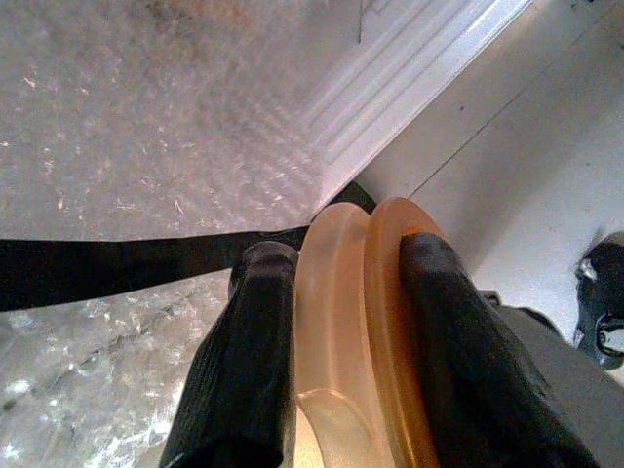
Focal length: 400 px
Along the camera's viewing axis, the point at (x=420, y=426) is 66 mm out.
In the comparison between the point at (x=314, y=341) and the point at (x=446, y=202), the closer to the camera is the point at (x=314, y=341).
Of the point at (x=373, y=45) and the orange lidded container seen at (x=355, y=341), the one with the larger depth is the point at (x=373, y=45).
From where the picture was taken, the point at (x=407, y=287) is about 83 mm away.
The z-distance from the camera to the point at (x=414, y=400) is 69 mm.
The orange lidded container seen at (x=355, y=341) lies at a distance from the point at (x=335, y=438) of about 19 mm.
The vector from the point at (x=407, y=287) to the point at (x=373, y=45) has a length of 419 mm.
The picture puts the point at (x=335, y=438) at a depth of 76 mm.
